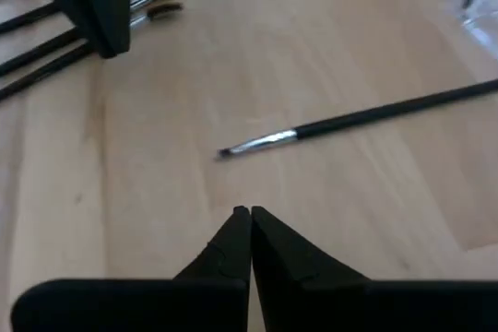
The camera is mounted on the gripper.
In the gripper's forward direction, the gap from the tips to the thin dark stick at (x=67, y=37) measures 115 mm.
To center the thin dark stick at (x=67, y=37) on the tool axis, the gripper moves 110 mm left and 68 mm up.
